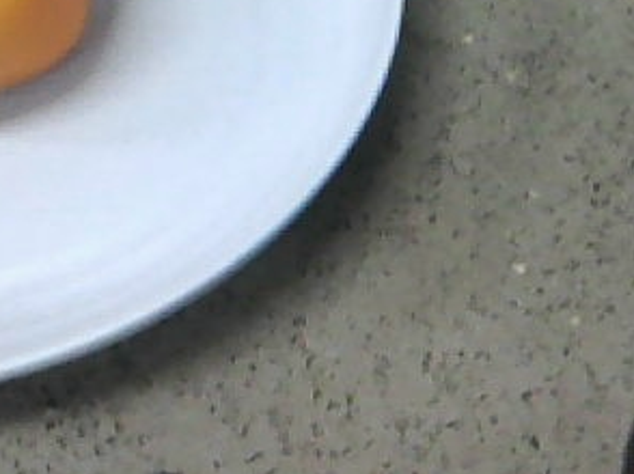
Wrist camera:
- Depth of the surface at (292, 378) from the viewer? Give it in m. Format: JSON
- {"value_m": 0.240}
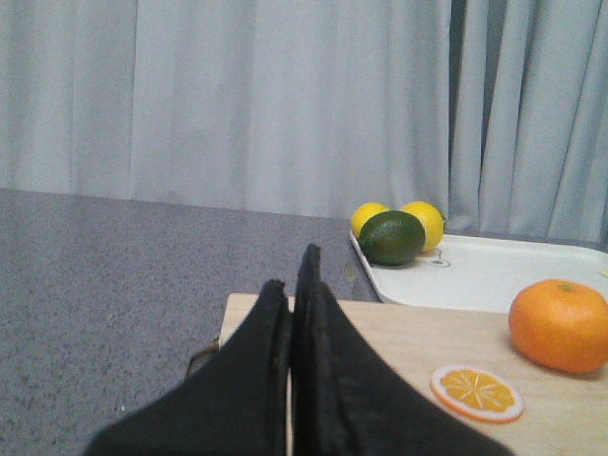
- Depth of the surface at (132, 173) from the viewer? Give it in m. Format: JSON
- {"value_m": 0.760}
